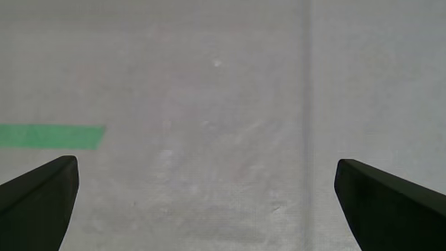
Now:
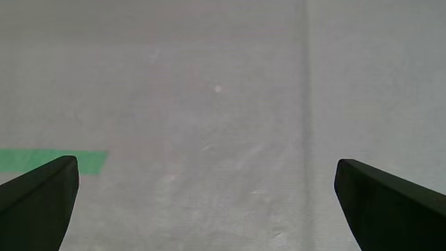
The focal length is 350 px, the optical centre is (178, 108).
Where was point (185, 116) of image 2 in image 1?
[184, 91]
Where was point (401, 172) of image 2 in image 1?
[401, 148]
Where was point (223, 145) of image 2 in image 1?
[222, 120]
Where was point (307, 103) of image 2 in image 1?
[307, 77]
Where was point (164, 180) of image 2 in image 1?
[163, 155]
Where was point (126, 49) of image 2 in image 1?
[124, 22]
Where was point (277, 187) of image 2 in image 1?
[276, 162]
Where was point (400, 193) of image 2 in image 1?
on the gripper
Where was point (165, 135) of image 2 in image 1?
[163, 110]
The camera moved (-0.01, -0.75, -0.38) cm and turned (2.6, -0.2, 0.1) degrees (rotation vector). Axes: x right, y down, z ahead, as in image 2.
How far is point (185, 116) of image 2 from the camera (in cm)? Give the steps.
Same point in image 1: (184, 91)
Lens distortion: small
Without the rotation = (184, 91) rotated by (-2.6, 0.2, -0.1) degrees = (185, 107)
Disparity in y = 107 - 116 = -9 px, too small to triangulate
Depth by eye ≈ 28.3 cm
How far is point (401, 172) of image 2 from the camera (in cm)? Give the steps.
Same point in image 1: (401, 148)
Lens distortion: small
Without the rotation = (401, 148) rotated by (-2.6, 0.2, -0.1) degrees = (404, 164)
Disparity in y = 164 - 172 = -8 px, too small to triangulate
Depth by eye ≈ 27.1 cm
